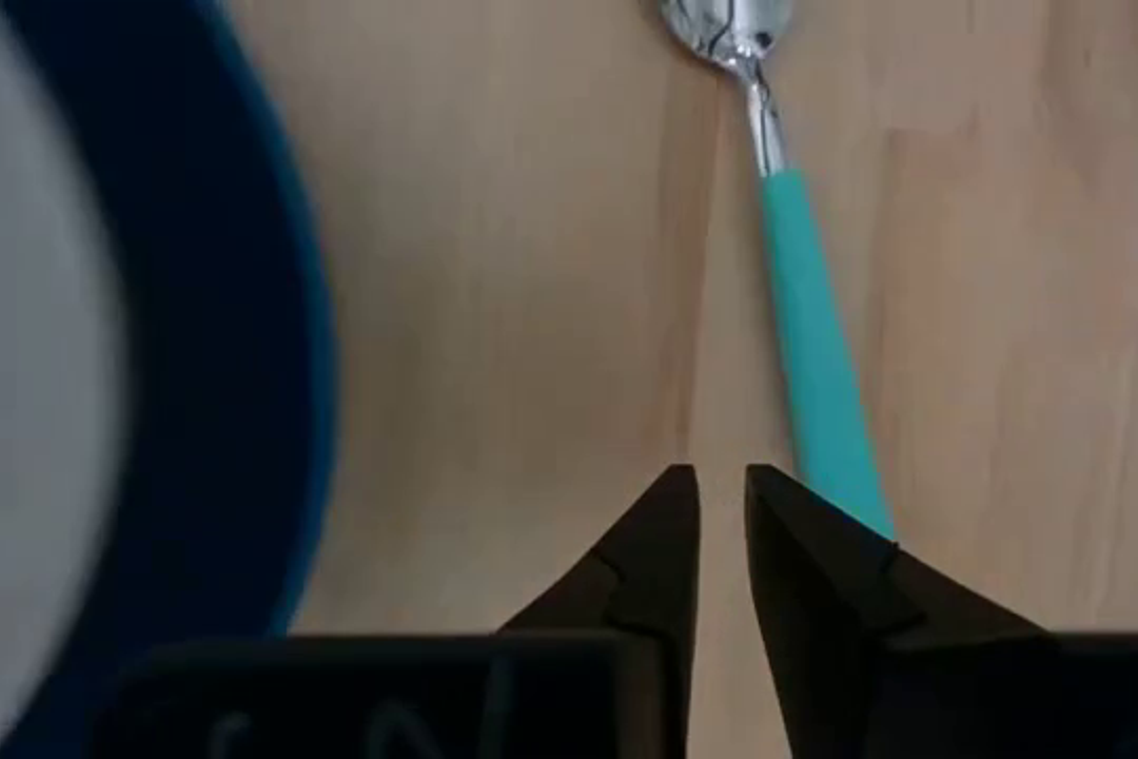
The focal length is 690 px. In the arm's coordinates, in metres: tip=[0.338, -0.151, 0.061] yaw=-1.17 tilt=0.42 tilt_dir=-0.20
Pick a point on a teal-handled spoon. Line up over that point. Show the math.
Teal-handled spoon: at (837, 445)
Spot straight below the gripper: (654, 467)
Error right in the picture ≈ 0.046 m
Error up in the picture ≈ 0.004 m
Picture right, in the arm's axes = (cos(yaw), sin(yaw)) = (cos(-1.17), sin(-1.17)) = (0.390, -0.921)
Picture up, in the arm's axes = (-sin(yaw), cos(yaw)) = (0.921, 0.390)
Move = error right × picture right + error up × picture up = 0.046 × (0.390, -0.921) + 0.004 × (0.921, 0.390) = (0.022, -0.041) m
Goal = tip + move = (0.338, -0.151) + (0.022, -0.041) = (0.360, -0.192) m
Distance to move = √(0.022² + (-0.041)²) = 0.047 m
Lined up before moving (within 0.02 m)? 0.047 ≥ 0.02, so no
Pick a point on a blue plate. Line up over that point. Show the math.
Blue plate: at (144, 72)
Spot straight below the gripper: (654, 467)
Error right in the picture ≈ -0.081 m
Error up in the picture ≈ 0.062 m
Picture right, in the arm's axes = (cos(yaw), sin(yaw)) = (cos(-1.17), sin(-1.17)) = (0.390, -0.921)
Picture up, in the arm's axes = (-sin(yaw), cos(yaw)) = (0.921, 0.390)
Move = error right × picture right + error up × picture up = -0.081 × (0.390, -0.921) + 0.062 × (0.921, 0.390) = (0.026, 0.099) m
Goal = tip + move = (0.338, -0.151) + (0.026, 0.099) = (0.364, -0.052) m
Distance to move = √(0.026² + 0.099²) = 0.102 m
Lined up before moving (within 0.02 m)? 0.102 ≥ 0.02, so no
